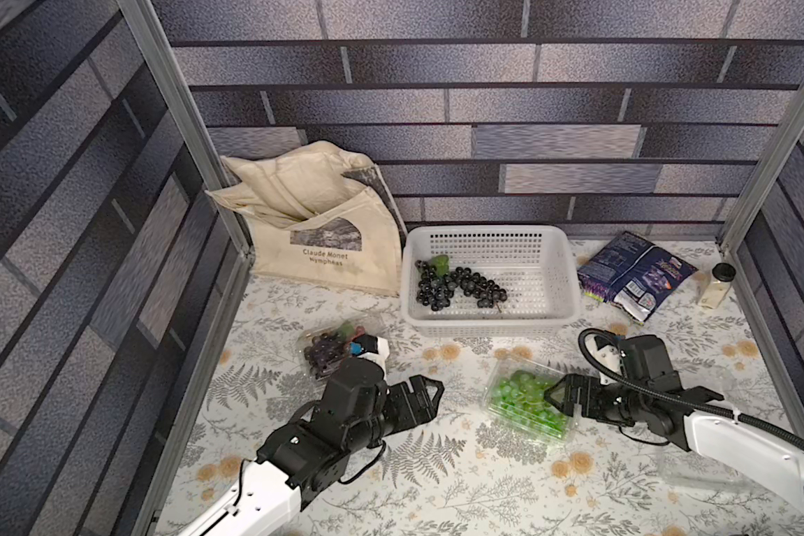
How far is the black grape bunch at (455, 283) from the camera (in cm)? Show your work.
Edge pixels: (415, 283), (495, 283)
Physical size ≈ 17.6 cm
Apparent size = 495 − 415 = 80 px
Focal length ≈ 510 px
Distance = focal length × physical size / apparent size = 510 × 17.6 / 80 = 112.2 cm
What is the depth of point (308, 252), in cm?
113.8
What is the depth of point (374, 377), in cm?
61.9
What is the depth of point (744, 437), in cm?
55.7
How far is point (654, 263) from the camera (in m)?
1.13
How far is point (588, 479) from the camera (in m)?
0.88
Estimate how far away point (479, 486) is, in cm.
86.6
